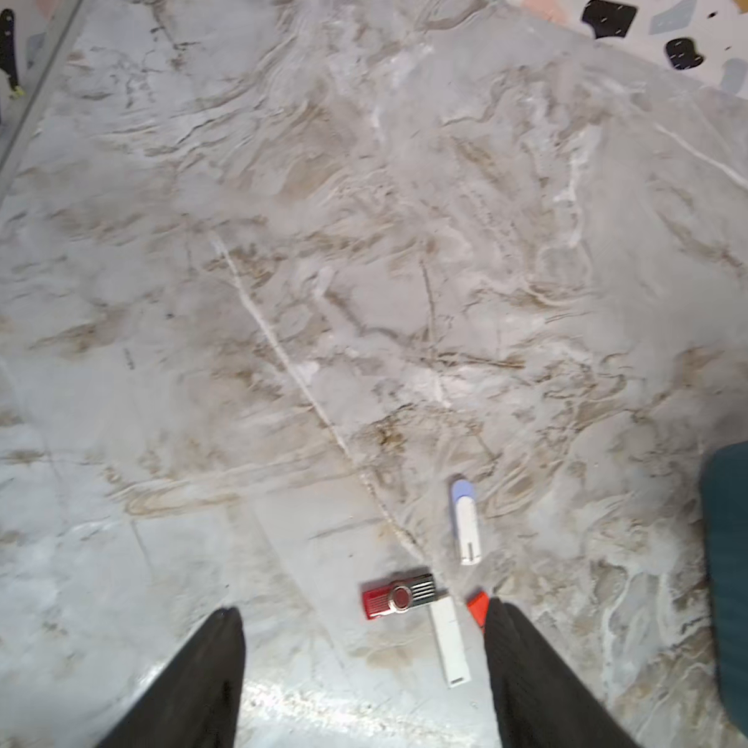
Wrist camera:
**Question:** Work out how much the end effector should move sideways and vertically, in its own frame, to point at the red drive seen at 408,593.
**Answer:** 0.030 m right, 0.171 m down

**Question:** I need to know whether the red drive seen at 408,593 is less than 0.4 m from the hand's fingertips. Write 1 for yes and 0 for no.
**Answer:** 1

